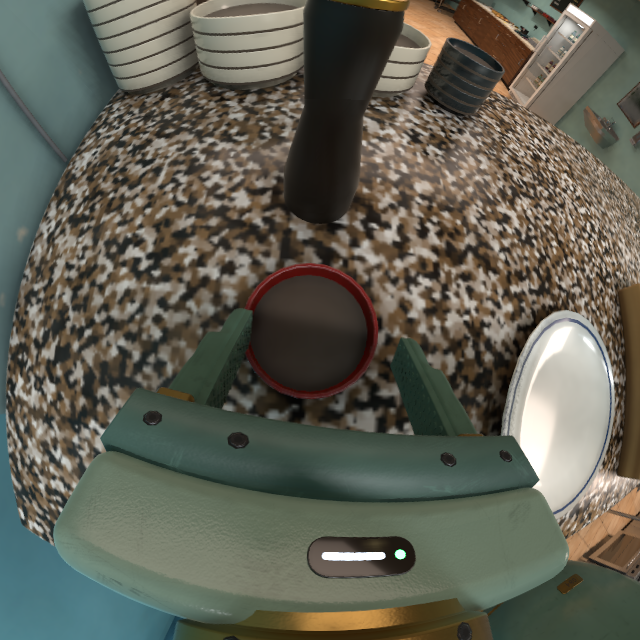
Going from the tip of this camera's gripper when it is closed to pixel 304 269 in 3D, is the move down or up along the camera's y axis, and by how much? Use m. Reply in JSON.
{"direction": "up", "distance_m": 0.043}

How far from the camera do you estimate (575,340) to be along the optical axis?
211mm

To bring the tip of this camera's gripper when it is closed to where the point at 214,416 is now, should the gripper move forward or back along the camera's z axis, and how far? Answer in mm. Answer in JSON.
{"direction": "back", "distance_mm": 93}

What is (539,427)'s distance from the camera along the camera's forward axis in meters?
0.194

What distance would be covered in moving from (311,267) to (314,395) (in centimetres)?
7.9

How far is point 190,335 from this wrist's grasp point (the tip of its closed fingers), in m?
0.098

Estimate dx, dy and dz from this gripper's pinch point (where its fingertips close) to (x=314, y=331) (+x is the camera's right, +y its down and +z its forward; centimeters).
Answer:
(-0.6, -0.4, 2.7)

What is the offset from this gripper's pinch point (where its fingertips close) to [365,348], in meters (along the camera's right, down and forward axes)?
(0.027, 0.008, 0.028)

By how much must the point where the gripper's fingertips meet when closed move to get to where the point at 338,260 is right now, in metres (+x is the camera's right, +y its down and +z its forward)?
(0.011, -0.055, 0.053)

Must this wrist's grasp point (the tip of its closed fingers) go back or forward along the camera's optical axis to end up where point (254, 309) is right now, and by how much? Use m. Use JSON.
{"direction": "forward", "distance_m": 0.025}

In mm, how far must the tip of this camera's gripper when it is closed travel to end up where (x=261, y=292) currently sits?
53

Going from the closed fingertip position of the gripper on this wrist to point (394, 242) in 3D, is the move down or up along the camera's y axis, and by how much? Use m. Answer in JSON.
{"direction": "up", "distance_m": 0.073}

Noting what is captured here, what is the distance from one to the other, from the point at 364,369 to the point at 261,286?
80 mm

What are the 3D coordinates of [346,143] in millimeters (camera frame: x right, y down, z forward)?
(15, -100, 138)

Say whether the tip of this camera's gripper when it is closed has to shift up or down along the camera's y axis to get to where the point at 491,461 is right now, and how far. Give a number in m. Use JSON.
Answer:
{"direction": "down", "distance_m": 0.027}

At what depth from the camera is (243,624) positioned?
2.2 centimetres

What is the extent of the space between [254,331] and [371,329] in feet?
0.243

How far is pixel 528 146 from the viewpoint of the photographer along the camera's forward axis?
0.927 ft

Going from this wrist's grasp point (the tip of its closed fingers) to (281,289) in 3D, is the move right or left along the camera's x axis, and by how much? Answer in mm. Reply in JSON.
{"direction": "left", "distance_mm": 28}

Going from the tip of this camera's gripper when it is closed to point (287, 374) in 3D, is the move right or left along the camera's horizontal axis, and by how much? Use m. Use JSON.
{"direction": "left", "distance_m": 0.023}
